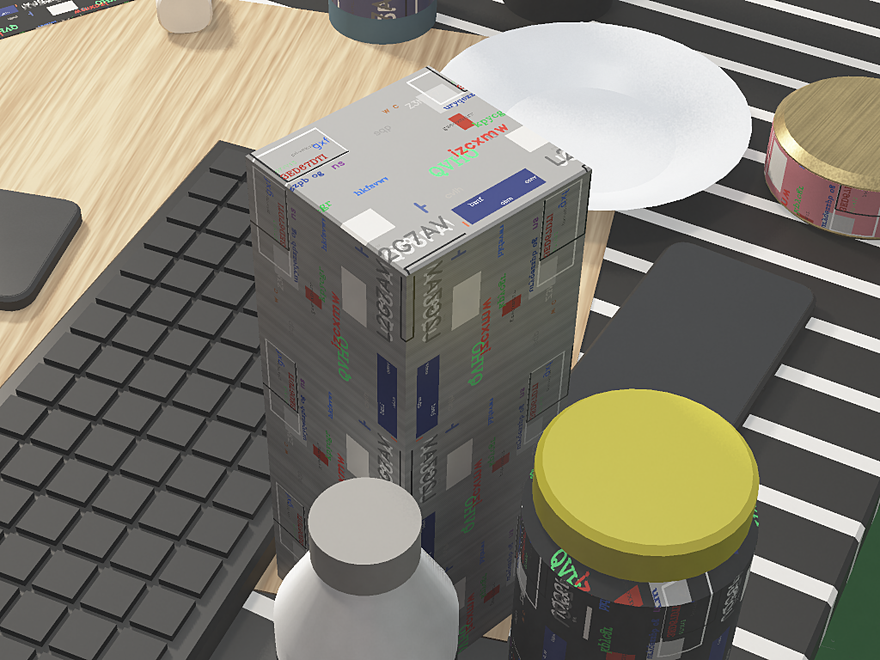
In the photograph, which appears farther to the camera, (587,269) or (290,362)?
(587,269)

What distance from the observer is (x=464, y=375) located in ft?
1.47

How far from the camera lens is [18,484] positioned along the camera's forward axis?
1.891ft

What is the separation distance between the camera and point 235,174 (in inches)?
27.85

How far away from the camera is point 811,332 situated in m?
0.67

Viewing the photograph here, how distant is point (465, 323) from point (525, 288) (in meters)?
0.02

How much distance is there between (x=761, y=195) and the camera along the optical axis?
2.405 feet

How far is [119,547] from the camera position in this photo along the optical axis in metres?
0.56

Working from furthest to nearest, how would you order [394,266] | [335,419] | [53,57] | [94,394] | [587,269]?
[53,57] > [587,269] > [94,394] > [335,419] > [394,266]

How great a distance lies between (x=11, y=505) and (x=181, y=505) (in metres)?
0.06

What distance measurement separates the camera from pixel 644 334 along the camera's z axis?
649 mm

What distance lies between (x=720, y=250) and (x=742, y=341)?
6.9cm

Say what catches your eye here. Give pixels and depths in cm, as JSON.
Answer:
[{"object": "box", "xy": [417, 318], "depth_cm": 41.7}]

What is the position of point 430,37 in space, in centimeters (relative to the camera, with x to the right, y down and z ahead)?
(-0.5, -15.0, 82.2)

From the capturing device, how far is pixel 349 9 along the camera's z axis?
0.81 m

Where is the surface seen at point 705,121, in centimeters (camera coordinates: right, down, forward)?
(12.5, -9.8, 75.3)

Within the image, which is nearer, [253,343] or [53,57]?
[253,343]

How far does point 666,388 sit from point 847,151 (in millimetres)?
154
